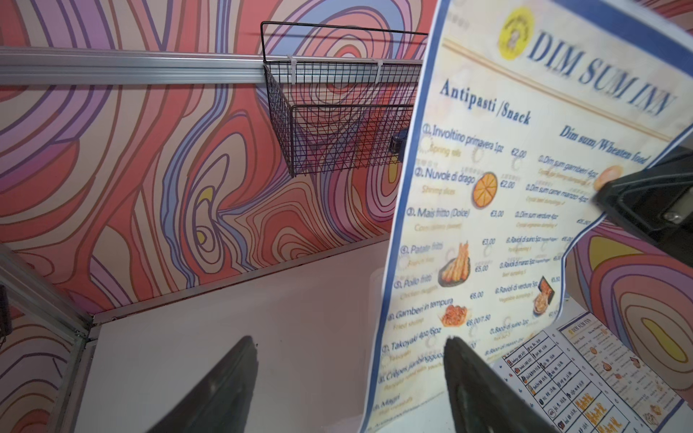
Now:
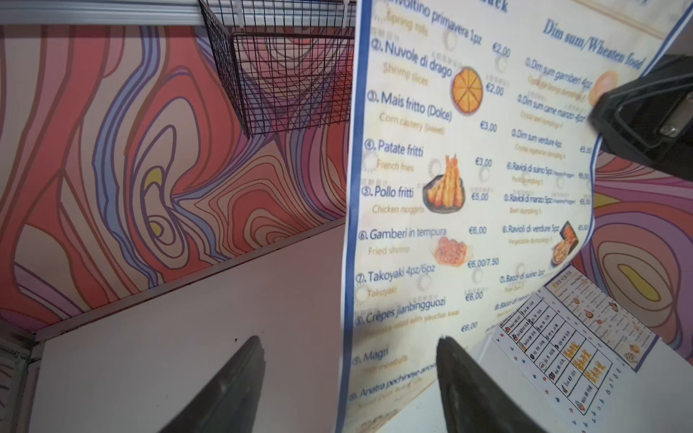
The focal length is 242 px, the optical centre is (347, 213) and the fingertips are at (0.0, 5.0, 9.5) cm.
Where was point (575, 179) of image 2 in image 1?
[556, 242]
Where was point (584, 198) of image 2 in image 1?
[557, 255]
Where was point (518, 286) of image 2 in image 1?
[505, 335]
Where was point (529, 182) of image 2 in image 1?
[520, 250]
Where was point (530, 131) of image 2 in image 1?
[531, 210]
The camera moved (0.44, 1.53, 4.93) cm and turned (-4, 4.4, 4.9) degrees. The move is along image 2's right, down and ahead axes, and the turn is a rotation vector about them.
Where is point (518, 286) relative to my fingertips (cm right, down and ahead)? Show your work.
In image 1: (505, 335)
Lens distortion: small
Corrected for the turn = (505, 335) rotated by (4, -4.4, -4.9) degrees = (484, 298)
Disparity in x = 484 - 518 = -34 px
Pixels from centre = 484 - 347 = 137 px
Depth = (focal length · move right - pixels from centre · move ahead) / disparity = (242 · 0.44 - 137 · 4.93) / (-34) = (106.48 - 675.41) / (-34) = -568.93 / (-34) = 16.7 cm
Right of the camera ≈ 11.8 cm
Down from the camera ≈ 4.8 cm
From the fingertips = (right, down, depth) - fingertips = (11.8, 4.8, 16.7) - (0.0, 5.0, 9.5) = (11.8, -0.2, 7.2) cm
Would closing now pinch that exact spot? no
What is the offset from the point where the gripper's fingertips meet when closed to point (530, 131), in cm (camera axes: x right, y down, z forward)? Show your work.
In image 1: (531, 210)
Lens distortion: small, but non-square pixels can throw off triangulation
Depth by eye ≈ 14.6 cm
Right of the camera ≈ 11.0 cm
Down from the camera ≈ -4.6 cm
From the fingertips = (right, down, depth) - fingertips = (11.0, -4.6, 14.6) - (0.0, 5.0, 9.5) = (11.0, -9.6, 5.1) cm
Would closing now pinch that exact spot? no
